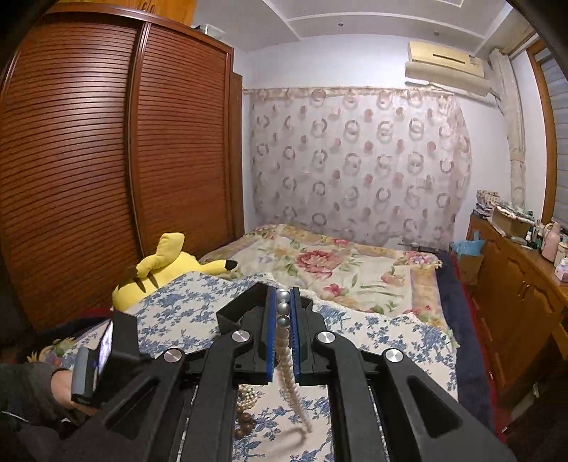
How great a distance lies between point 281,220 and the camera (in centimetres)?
243.7

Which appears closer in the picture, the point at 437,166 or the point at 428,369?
the point at 428,369

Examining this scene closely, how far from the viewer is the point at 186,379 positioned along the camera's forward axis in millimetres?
60

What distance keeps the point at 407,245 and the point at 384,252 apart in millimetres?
840

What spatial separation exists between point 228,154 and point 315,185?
104.6 centimetres

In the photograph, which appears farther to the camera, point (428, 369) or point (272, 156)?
point (272, 156)

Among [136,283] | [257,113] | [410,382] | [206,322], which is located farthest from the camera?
[257,113]

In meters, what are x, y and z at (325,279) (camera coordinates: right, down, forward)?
(0.212, 0.199, 1.068)

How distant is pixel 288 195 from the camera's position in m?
2.304

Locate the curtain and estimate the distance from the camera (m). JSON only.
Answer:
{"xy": [355, 160], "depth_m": 1.913}

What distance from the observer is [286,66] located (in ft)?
6.003

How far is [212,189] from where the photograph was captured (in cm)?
131.1

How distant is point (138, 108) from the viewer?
2.272 feet

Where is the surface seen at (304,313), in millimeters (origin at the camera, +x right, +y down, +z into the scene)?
(10, 34, 97)

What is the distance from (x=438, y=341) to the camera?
31.3 cm

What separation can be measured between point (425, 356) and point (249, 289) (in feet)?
1.206

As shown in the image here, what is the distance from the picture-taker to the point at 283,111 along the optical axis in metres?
2.010

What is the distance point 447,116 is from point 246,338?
2310mm
